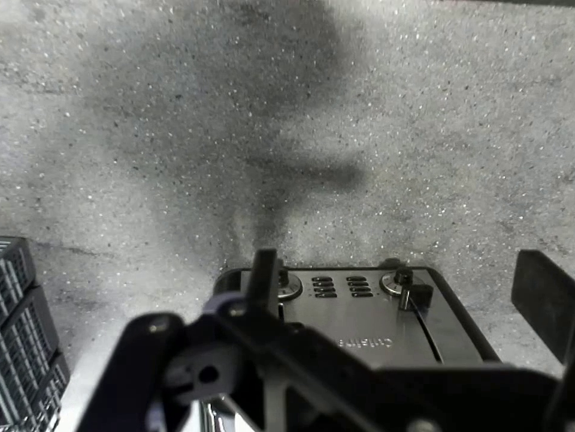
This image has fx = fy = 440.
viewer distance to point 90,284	517 mm.
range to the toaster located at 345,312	452 mm.
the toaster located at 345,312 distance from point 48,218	325 mm.
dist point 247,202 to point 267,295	362 mm.
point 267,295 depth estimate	128 mm.
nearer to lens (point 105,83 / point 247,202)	Point 105,83.
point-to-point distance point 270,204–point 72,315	273 mm.
